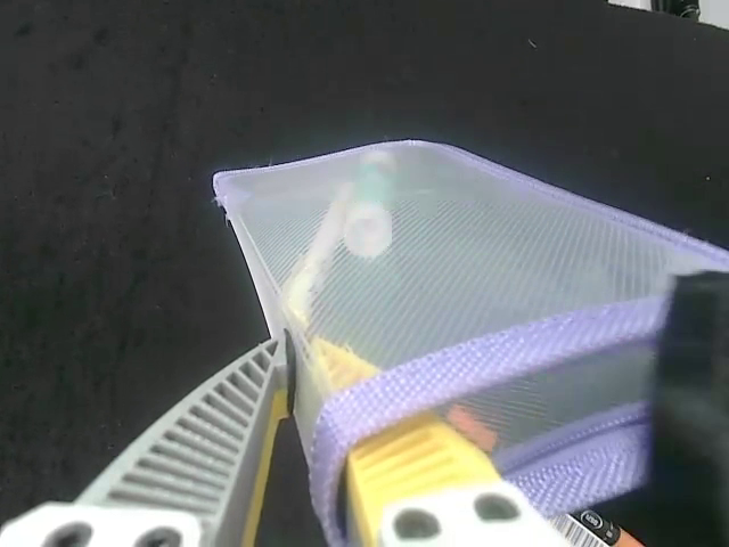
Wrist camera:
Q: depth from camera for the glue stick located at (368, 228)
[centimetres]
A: 22.2 cm
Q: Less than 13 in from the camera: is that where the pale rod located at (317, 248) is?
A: yes
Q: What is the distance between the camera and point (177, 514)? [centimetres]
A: 7.1 cm
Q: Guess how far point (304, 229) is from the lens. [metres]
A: 0.221 m
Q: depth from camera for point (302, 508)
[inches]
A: 9.6 in
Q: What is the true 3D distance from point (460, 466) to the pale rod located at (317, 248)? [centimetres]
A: 13.6 cm
